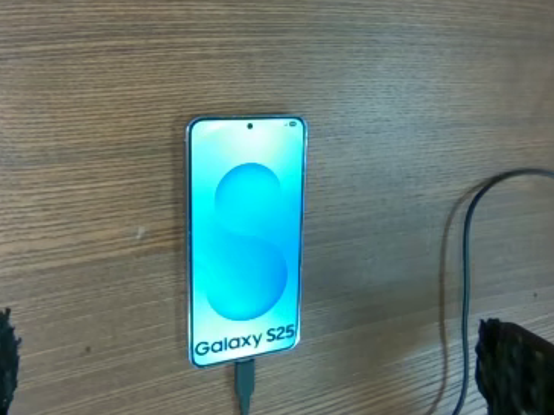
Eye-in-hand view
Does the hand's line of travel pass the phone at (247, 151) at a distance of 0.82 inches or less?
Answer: No
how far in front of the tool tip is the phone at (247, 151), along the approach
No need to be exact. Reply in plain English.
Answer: Moving straight along its axis, the tool tip reaches the level of the phone at (247, 151) after 18 centimetres.
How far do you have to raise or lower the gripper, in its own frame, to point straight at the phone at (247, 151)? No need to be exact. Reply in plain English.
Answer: The up/down move of the end effector in its own frame that lines it up with the phone at (247, 151) is 4 centimetres down.
